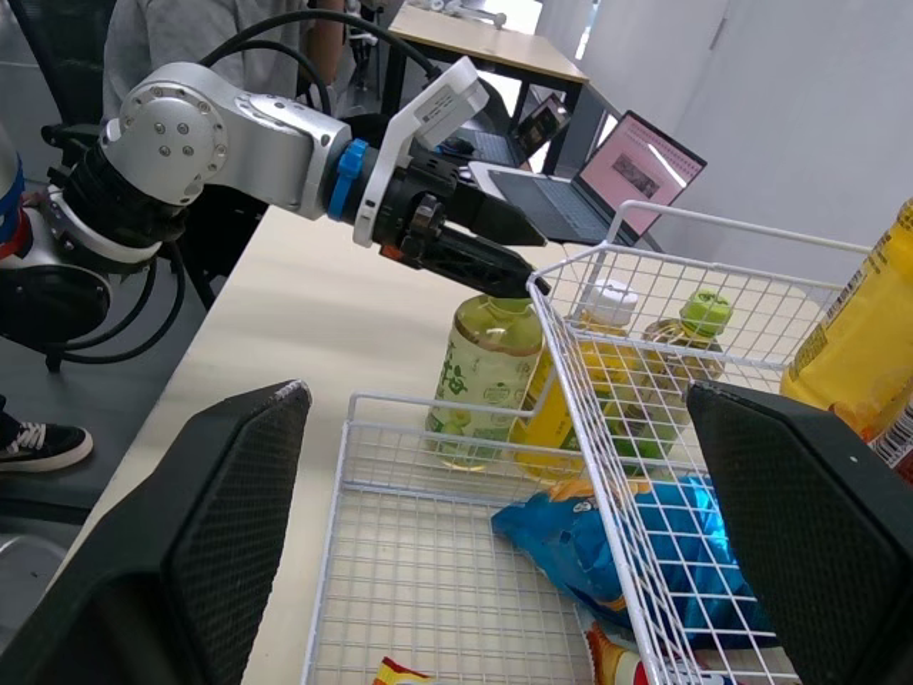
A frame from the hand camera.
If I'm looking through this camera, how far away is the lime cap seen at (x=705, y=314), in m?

about 0.351 m

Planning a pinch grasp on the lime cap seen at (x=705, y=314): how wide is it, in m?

about 0.028 m

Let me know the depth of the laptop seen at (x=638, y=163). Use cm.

about 117.2 cm

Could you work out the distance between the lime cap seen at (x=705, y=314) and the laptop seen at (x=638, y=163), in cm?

about 92.4 cm

